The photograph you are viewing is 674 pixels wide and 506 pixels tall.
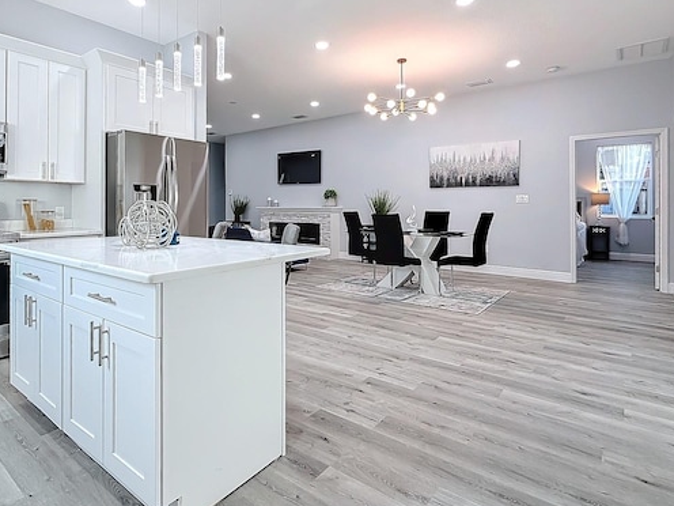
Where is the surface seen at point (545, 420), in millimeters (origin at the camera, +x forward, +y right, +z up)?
(2289, 1058, -854)

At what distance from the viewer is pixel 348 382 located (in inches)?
104

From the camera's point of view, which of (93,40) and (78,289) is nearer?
(78,289)

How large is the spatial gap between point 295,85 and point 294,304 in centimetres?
349

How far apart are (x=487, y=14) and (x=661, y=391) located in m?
3.41

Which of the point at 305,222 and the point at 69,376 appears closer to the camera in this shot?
the point at 69,376

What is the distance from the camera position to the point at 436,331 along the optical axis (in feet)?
12.5

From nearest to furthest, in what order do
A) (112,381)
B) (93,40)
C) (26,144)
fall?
(112,381) → (26,144) → (93,40)

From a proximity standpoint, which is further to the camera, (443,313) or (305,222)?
(305,222)

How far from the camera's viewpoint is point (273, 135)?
945cm

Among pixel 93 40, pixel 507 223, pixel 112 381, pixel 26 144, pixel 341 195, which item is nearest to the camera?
pixel 112 381

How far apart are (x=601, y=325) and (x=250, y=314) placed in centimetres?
374

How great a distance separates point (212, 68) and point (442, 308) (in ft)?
13.5

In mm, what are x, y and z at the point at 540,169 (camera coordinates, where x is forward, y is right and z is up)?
(6510, 3058, 1291)

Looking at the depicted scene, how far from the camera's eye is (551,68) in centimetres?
572

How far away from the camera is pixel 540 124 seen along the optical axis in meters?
6.44

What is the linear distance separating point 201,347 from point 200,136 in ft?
11.4

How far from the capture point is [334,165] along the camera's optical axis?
859cm

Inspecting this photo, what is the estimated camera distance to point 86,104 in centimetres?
360

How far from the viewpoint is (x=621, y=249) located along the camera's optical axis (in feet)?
29.8

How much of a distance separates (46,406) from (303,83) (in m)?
5.42

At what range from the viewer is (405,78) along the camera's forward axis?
19.7 feet

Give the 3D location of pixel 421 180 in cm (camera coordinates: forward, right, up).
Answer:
(755, 151, 133)
